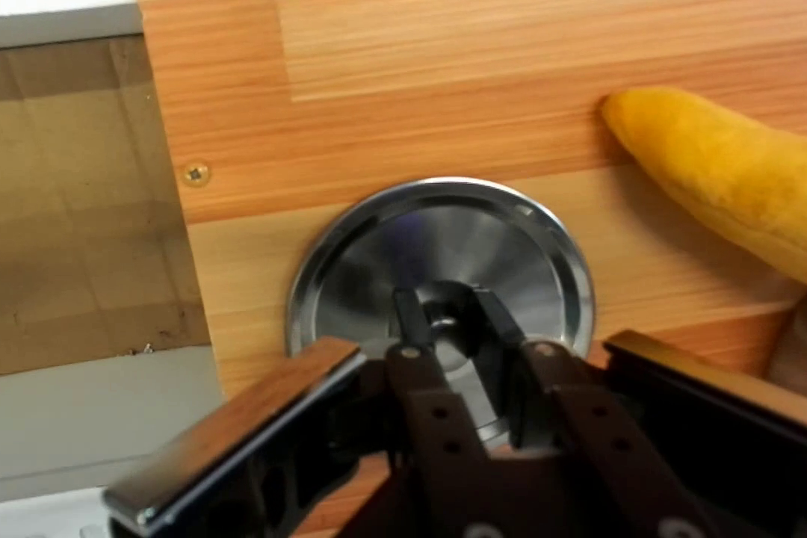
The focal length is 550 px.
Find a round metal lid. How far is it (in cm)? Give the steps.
Location: (444, 229)
Endpoints: (301, 266), (586, 266)
Size in the image = 586 − 301 = 285 px
Actual size ≈ 8.9 cm
Depth = focal length × actual size ÷ size in the image = 550 × 8.9 ÷ 285 = 17.2 cm
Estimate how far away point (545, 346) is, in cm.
12.6
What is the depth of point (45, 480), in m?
0.200
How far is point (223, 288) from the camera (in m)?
0.171
